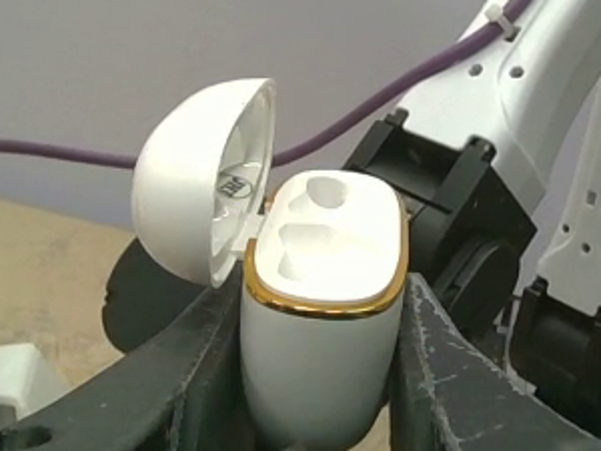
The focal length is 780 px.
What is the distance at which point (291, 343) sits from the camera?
103 millimetres

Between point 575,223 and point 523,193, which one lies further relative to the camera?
point 575,223

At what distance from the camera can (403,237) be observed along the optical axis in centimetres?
11.9

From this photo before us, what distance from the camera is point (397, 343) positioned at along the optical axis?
112 millimetres

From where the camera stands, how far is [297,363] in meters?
0.104

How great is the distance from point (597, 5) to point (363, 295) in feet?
0.896

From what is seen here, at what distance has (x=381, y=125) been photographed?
0.336 metres

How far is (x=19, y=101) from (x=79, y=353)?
40.7 centimetres

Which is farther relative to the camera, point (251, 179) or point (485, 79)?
point (485, 79)

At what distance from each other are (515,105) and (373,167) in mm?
64

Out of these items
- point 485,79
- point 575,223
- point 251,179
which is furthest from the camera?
point 575,223

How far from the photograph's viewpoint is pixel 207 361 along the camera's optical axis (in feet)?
0.328

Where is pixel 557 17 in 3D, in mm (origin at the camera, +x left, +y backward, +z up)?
(-110, -319, 89)

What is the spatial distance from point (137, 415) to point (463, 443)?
34 mm

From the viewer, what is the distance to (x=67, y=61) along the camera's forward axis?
88.4cm

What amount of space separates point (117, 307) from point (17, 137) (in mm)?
741

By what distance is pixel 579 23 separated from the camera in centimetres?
32.2

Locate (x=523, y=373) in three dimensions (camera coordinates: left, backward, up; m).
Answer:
(-0.141, -0.488, -0.093)

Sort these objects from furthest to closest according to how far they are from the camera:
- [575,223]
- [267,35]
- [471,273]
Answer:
1. [267,35]
2. [575,223]
3. [471,273]

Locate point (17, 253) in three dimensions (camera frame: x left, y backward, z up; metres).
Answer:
(0.271, -0.780, -0.025)

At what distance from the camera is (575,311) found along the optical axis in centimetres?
45.4

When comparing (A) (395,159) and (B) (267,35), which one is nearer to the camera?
(A) (395,159)

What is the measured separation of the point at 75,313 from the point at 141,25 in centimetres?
32.8
